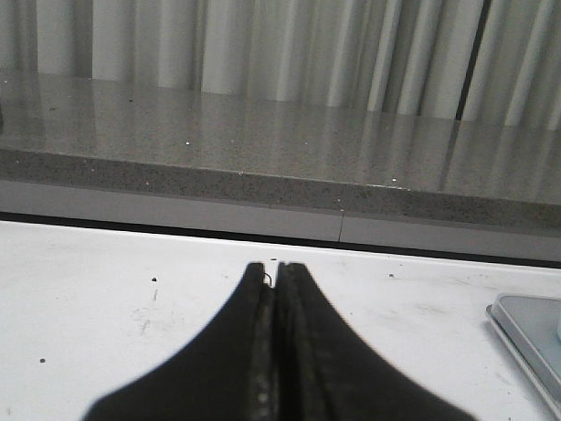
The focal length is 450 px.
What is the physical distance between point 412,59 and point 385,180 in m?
0.528

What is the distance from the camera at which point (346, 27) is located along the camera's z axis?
92.7 cm

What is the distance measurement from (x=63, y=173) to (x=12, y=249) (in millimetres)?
108

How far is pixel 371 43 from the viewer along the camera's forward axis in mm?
972

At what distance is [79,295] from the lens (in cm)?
45.0

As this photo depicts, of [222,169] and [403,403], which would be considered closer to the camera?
[403,403]

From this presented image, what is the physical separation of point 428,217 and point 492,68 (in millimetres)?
616

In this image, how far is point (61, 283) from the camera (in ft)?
1.524

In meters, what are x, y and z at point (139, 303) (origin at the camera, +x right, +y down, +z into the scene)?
(-0.139, 0.092, 0.449)

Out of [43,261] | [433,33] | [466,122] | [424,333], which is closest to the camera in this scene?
[424,333]

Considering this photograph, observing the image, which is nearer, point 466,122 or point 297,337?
point 297,337

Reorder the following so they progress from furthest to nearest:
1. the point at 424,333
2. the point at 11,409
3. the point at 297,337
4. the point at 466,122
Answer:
the point at 466,122 > the point at 424,333 > the point at 11,409 > the point at 297,337

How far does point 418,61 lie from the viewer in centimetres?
100.4

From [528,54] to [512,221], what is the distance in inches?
23.52

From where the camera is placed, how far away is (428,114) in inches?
42.47

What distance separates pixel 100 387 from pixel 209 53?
0.830 metres

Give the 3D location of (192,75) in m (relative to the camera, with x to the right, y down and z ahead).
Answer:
(-0.212, -0.325, 1.068)

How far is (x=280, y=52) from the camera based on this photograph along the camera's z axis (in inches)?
38.35

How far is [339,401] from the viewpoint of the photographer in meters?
0.061

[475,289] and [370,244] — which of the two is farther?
[370,244]

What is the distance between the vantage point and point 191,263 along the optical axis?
1.747 ft

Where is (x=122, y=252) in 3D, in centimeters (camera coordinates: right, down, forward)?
(-18.8, 5.0, 53.9)

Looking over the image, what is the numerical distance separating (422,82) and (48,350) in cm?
93.1
